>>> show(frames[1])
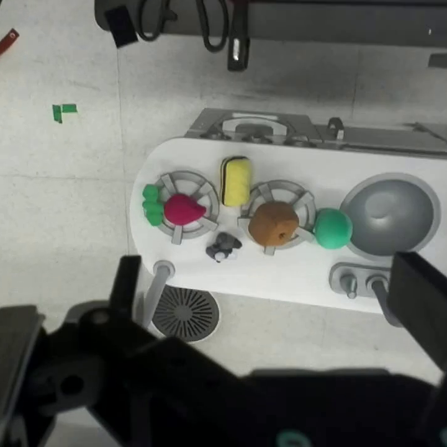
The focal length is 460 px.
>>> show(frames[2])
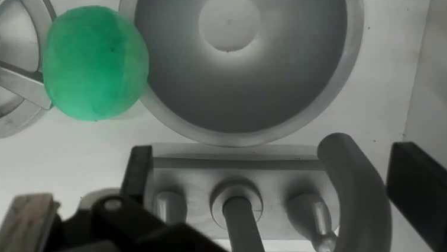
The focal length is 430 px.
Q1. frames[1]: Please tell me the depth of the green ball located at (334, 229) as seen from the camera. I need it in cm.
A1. 77.5

